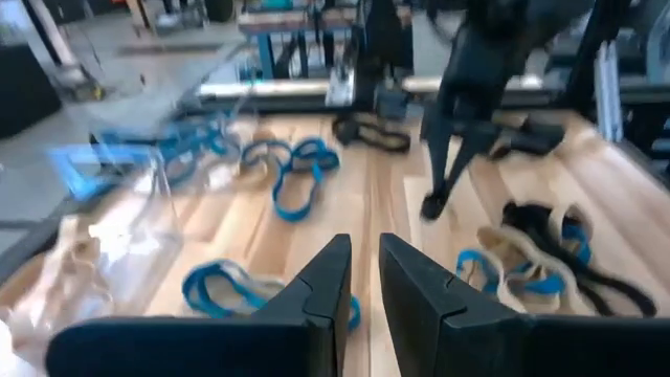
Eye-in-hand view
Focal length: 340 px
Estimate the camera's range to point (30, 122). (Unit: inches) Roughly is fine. 108 inches
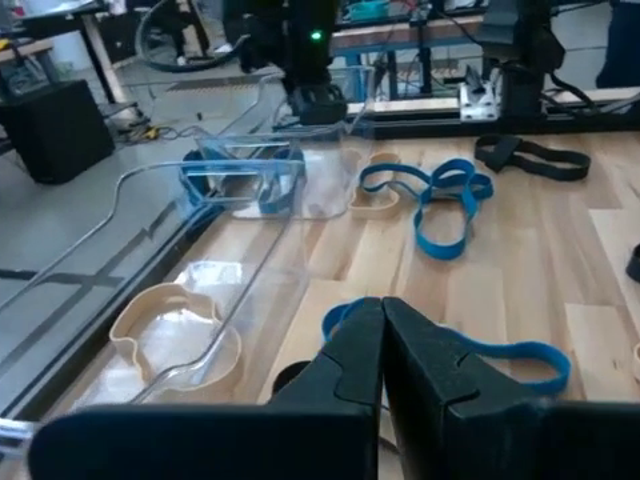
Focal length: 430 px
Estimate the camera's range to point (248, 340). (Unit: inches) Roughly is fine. 14 inches
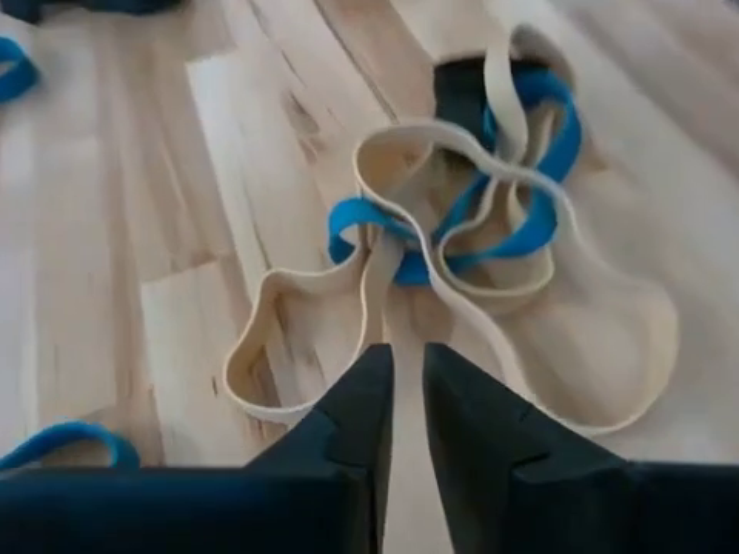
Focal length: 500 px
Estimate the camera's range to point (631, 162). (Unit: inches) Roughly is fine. 9 inches
